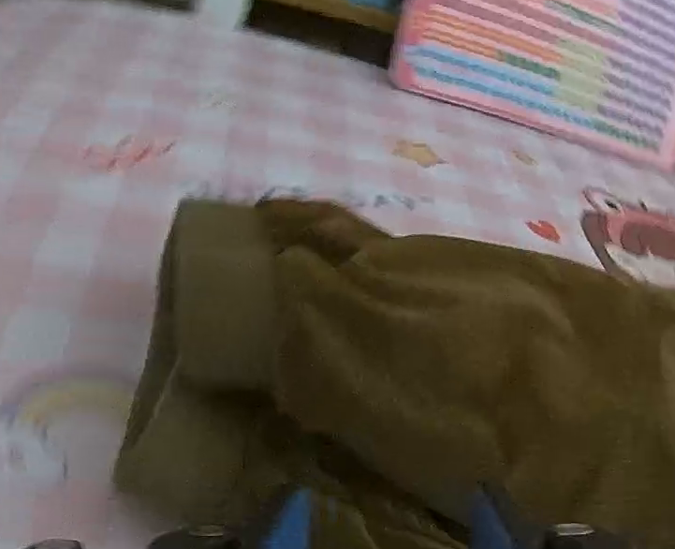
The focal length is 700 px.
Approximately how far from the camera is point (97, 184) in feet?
1.117

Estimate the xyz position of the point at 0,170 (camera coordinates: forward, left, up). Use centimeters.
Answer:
(32.5, 17.1, 5.5)

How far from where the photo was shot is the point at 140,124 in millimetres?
400

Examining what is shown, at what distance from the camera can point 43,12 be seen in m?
0.492

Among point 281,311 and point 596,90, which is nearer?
point 281,311

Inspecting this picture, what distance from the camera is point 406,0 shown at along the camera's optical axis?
584 mm

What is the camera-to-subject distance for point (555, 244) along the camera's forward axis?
44.2cm

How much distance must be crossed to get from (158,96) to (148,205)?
0.125m

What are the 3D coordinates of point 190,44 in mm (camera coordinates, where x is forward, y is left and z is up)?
(514, 115, 178)

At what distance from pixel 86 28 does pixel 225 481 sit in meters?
0.408

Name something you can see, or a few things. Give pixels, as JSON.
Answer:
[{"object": "olive-brown garment", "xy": [542, 378]}]

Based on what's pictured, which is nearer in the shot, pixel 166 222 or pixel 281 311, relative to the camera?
pixel 281 311

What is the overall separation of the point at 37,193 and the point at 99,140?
6.3 cm

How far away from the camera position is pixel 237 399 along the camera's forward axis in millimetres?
215

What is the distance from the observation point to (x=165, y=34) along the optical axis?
0.515m

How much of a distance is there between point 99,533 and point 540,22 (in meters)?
0.541

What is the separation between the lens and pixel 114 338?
26.6 centimetres

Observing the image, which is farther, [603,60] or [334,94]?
[603,60]
